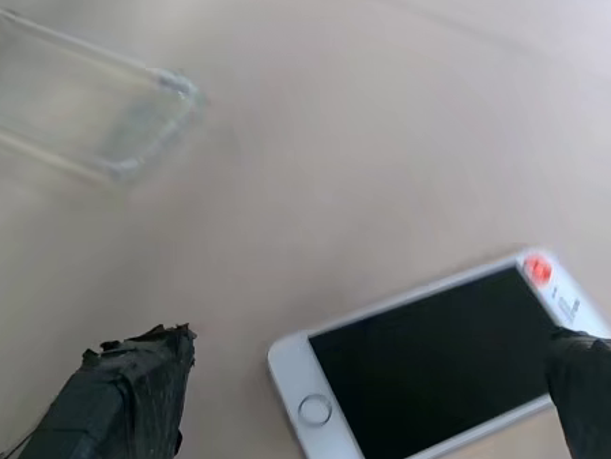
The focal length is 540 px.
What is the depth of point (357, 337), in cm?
18.5
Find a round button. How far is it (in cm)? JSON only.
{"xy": [315, 409], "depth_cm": 17.2}
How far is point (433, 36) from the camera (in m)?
0.283
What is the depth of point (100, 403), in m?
0.068
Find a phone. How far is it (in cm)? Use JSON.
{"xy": [396, 383], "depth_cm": 17.6}
